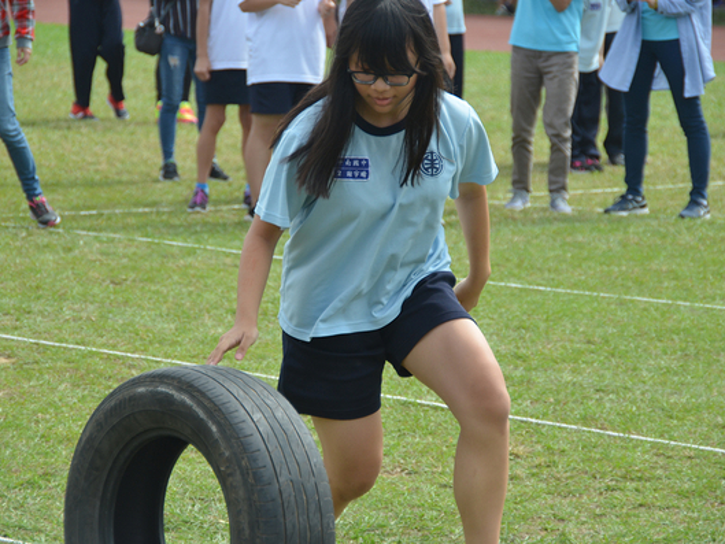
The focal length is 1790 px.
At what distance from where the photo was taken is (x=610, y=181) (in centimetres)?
1730

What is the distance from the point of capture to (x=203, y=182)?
14122 mm

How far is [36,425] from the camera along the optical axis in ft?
22.7

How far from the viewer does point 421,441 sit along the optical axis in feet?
22.7

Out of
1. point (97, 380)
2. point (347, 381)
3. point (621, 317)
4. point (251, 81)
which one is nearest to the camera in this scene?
point (347, 381)

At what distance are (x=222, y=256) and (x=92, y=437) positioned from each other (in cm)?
690

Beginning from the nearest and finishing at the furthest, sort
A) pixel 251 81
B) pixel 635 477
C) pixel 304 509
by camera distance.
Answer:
pixel 304 509 → pixel 635 477 → pixel 251 81

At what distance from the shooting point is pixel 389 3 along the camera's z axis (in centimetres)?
468

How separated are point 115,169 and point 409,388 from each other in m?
9.58

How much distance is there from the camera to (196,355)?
844 centimetres

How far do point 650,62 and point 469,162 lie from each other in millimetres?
9143

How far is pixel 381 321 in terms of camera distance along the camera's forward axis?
492 centimetres

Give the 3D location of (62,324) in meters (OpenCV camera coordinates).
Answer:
(-1.54, 0.27, 9.17)

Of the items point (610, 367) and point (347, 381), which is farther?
point (610, 367)

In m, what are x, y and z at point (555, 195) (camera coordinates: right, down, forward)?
(1.59, -0.63, 14.72)

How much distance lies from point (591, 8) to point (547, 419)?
10.9 meters

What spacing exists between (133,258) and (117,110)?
1050 centimetres

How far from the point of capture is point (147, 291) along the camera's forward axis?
33.7ft

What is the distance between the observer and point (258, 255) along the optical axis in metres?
4.77

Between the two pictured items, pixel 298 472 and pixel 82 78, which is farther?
pixel 82 78

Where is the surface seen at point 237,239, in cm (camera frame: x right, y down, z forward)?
(-87, -23, 1252)

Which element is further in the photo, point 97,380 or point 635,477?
point 97,380

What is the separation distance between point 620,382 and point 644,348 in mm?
926
